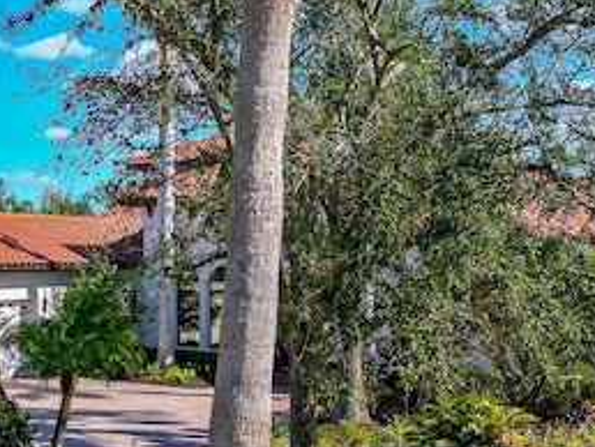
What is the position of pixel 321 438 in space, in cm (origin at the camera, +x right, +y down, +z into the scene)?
(43, 426, 1709)

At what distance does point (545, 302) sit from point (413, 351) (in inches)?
52.2

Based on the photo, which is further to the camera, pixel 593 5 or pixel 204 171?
pixel 204 171

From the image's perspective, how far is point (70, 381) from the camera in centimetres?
1443

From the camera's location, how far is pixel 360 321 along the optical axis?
895 cm

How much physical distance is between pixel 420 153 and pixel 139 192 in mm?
4672

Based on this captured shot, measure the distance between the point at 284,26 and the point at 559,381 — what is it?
5.41m

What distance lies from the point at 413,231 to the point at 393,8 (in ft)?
10.2

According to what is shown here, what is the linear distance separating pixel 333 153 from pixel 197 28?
91.1 inches

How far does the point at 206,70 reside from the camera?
32.5 ft

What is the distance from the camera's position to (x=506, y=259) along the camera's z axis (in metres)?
8.49

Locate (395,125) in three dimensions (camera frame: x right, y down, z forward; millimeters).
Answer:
(970, -1017, 9318)

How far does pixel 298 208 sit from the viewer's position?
9649mm

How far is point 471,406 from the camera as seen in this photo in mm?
16031

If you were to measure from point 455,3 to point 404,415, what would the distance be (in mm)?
6682

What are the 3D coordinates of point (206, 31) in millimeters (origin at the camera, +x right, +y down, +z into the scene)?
(-1101, -2289, 10179)

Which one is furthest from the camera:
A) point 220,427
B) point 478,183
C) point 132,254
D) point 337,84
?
point 132,254

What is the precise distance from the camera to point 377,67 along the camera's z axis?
10.1 meters

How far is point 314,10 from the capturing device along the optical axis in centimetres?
968

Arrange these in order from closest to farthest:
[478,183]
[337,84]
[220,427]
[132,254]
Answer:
[220,427] → [478,183] → [337,84] → [132,254]

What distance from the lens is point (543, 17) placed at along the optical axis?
31.6 feet

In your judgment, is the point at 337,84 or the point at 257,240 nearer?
the point at 257,240

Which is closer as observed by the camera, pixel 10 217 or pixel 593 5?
pixel 593 5
